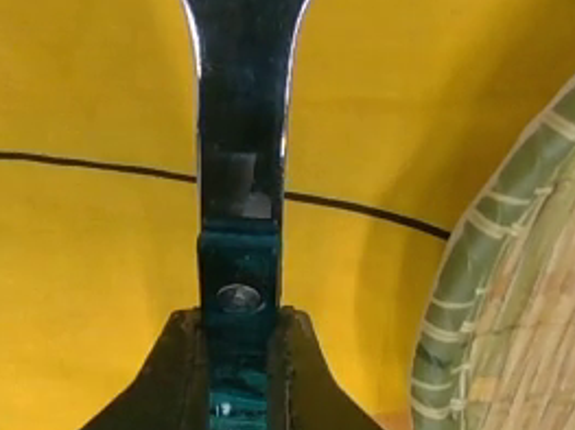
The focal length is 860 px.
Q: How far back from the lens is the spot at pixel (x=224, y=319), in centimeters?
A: 13 cm.
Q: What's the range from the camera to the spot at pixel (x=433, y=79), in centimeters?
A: Estimated at 15 cm.
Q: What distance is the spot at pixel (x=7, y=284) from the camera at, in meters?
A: The depth is 0.16 m.
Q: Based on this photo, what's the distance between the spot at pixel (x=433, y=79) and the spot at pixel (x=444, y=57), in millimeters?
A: The distance is about 4 mm.
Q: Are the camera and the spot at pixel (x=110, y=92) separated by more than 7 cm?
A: Yes.
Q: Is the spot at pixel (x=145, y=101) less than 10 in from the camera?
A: Yes.
